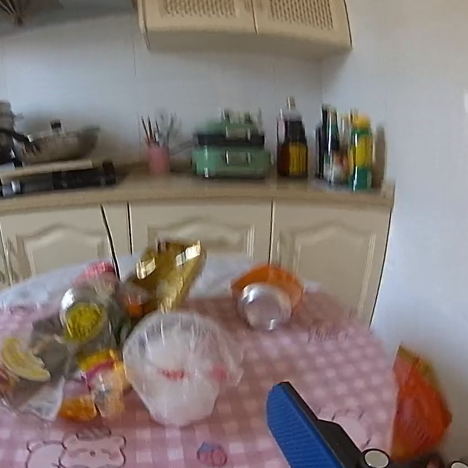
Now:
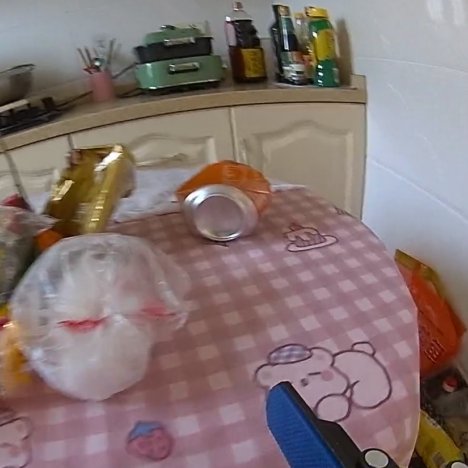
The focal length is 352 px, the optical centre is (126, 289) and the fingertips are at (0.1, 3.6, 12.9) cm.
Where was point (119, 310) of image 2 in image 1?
[198, 368]
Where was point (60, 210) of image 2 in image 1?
[142, 283]
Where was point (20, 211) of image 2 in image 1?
[116, 280]
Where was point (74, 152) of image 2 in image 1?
[162, 242]
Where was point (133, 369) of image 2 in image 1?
[205, 408]
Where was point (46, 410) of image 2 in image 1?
[135, 430]
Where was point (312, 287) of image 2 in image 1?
[324, 368]
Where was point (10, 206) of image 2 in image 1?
[107, 273]
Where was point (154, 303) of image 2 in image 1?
[220, 366]
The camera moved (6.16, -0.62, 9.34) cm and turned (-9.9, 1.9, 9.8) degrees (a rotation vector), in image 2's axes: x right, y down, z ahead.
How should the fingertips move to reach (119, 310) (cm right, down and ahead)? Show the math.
Same point in image 1: (198, 368)
Lens distortion: small
Corrected for the turn = (198, 368) rotated by (9.9, -1.9, -9.8) degrees = (192, 294)
Parallax in x = 192 - 119 = 73 px
Pixels from centre = 192 - 126 = 66 px
Depth = (focal length * move right - pixels from centre * move ahead) / parallax = (352 * 6.16 - 66 * 9.34) / 73 = (2168.32 - 616.44) / 73 = 1551.88 / 73 = 21.3 cm
Right of the camera = (x - centre x) * depth / focal length = (119 - 126) * 21.3 / 352 = -0.4 cm
Down from the camera = (y - centre y) * depth / focal length = (310 - 289) * 21.3 / 352 = 1.3 cm
Offset = (right, down, depth) - fingertips = (-0.4, 1.3, 21.3) - (0.1, 3.6, 12.9) = (-0.5, -2.3, 8.4) cm
Between the fingers? no
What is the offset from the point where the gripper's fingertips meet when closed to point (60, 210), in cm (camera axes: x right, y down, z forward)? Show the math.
Same point in image 1: (142, 283)
Lens distortion: small
Corrected for the turn = (142, 283) rotated by (9.9, -1.9, -9.8) degrees = (124, 220)
Parallax in x = 124 - 60 = 64 px
Pixels from centre = 124 - 126 = -2 px
Depth = (focal length * move right - pixels from centre * move ahead) / parallax = (352 * 6.16 - (-2) * 9.34) / 64 = (2168.32 - (-18.68)) / 64 = 2187 / 64 = 34.2 cm
Right of the camera ≈ -6.6 cm
Down from the camera ≈ -7.9 cm
Offset = (right, down, depth) - fingertips = (-6.6, -7.9, 34.2) - (0.1, 3.6, 12.9) = (-6.7, -11.5, 21.3) cm
Between the fingers? no
